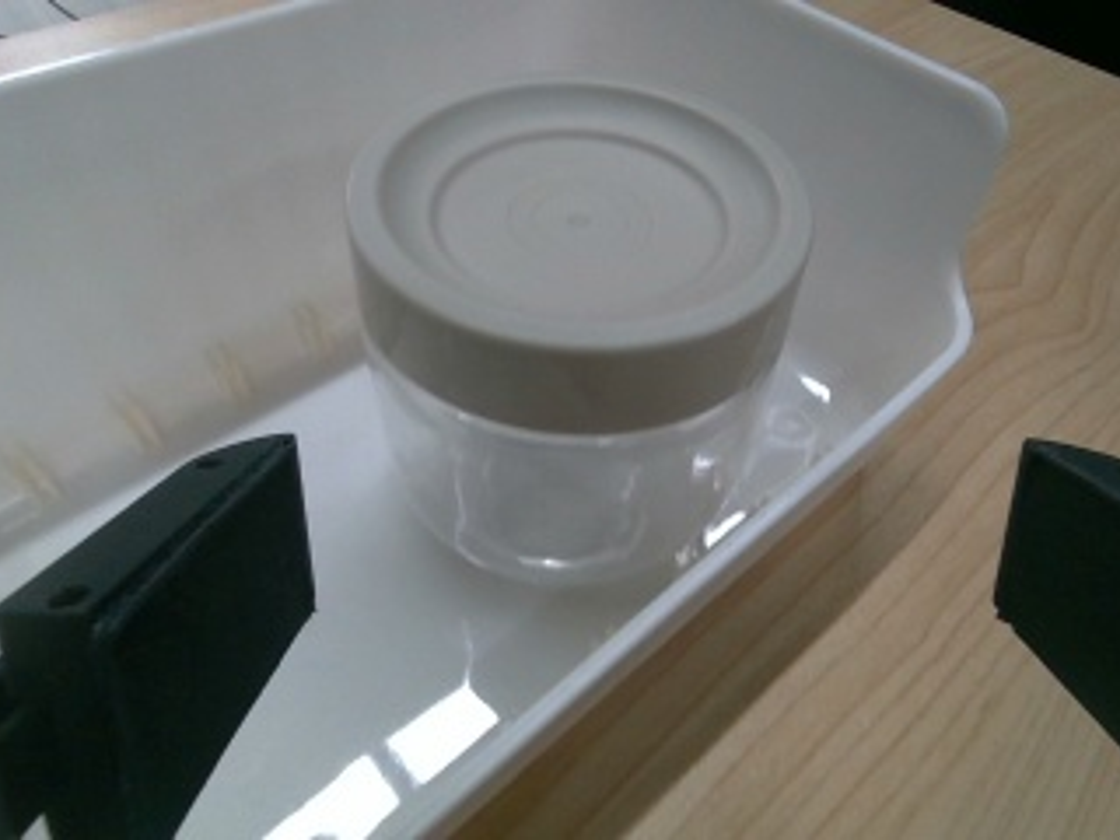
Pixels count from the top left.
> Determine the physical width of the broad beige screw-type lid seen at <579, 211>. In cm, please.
The broad beige screw-type lid seen at <579, 211>: about 7.2cm.
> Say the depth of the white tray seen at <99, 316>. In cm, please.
Roughly 17.2cm.
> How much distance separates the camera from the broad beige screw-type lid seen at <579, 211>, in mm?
Approximately 135mm.
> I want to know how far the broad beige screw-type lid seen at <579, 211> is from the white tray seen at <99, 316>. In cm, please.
Somewhere around 11.7cm.
